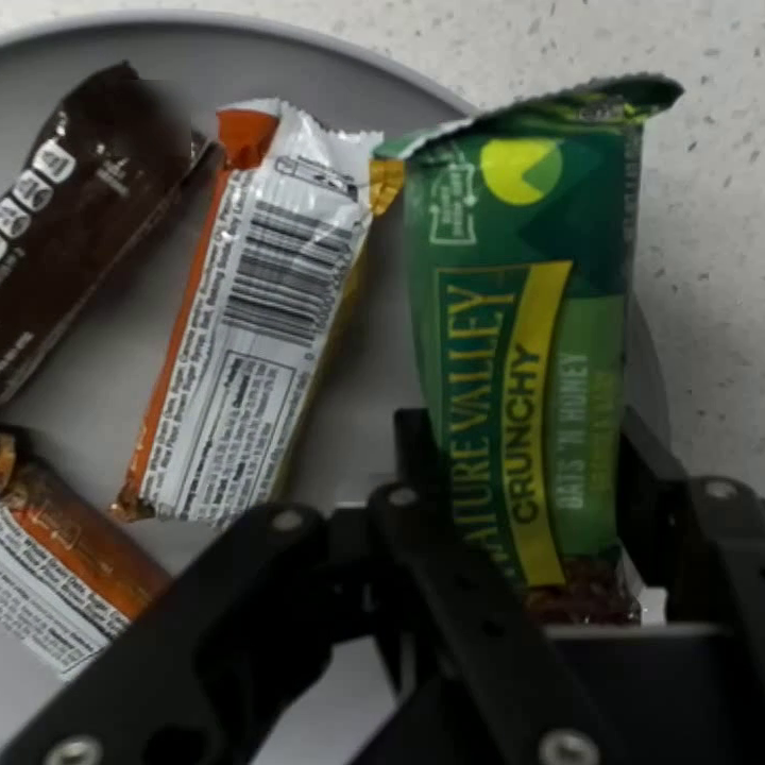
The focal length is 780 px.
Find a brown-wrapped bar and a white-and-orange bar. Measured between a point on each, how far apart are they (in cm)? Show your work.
Brown-wrapped bar: pixel (29, 276), depth ≈ 18.3 cm
White-and-orange bar: pixel (273, 319), depth ≈ 19.0 cm
Offset across the image ≈ 5.7 cm
Depth offset = 19.0 − 18.3 = 0.7 cm
Straight-line distance = √(offset across the image² + depth offset²) = √(5.7² + 0.7²) = 5.7 cm
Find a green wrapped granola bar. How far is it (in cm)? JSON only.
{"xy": [523, 276], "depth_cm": 13.3}
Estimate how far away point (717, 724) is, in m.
0.081
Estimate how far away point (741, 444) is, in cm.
23.9
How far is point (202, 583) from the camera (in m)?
0.105
